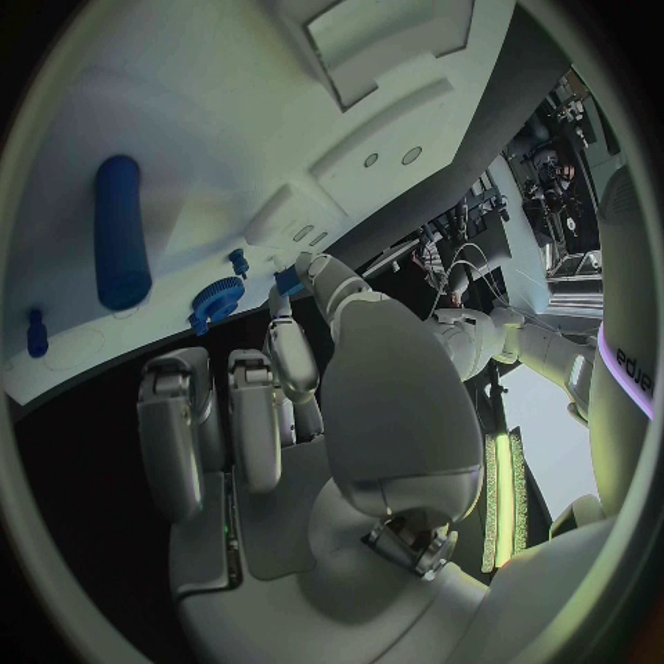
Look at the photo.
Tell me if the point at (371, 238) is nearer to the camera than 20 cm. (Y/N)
N
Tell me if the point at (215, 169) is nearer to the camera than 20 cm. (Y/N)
Y
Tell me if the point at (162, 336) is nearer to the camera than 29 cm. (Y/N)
Y
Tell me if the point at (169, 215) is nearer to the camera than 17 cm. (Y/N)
Y
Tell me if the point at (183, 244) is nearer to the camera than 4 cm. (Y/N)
N
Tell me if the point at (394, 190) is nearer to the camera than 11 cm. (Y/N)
N
